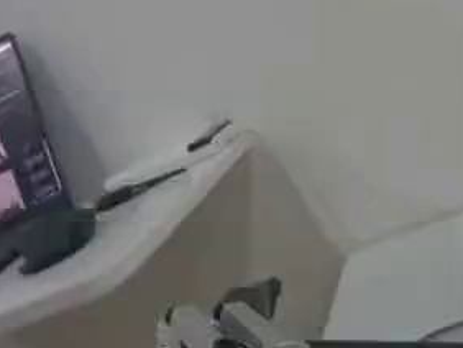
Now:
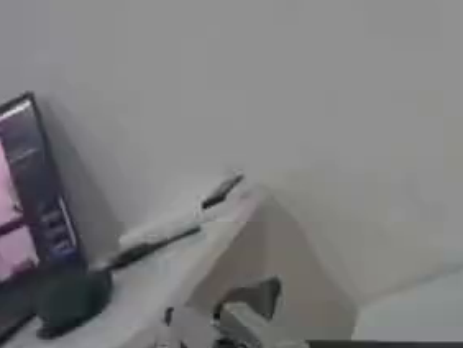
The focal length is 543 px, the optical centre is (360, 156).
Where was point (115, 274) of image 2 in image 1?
[99, 215]
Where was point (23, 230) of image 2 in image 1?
[7, 174]
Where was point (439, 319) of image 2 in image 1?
[426, 263]
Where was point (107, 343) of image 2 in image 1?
[86, 274]
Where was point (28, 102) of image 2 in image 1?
[9, 43]
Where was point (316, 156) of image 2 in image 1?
[304, 101]
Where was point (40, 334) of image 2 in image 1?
[22, 269]
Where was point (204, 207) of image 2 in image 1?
[190, 150]
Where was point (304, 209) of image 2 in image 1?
[292, 155]
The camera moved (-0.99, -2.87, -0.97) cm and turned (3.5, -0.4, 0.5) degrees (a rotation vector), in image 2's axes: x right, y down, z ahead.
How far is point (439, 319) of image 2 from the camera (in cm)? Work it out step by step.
Match in image 1: (426, 263)
Lens distortion: small
Corrected for the turn = (426, 263) rotated by (-3.5, 0.4, -0.5) degrees = (432, 297)
Parallax in y = 297 - 319 = -22 px
Pixels from centre = 297 - 156 = 141 px
Depth = (focal length × move down - pixels from centre × move ahead) / parallax = (543 × (-2.87) - 141 × (-0.97)) / (-22) = (-1558.41 - (-136.77)) / (-22) = -1421.64 / (-22) = 64.6 cm
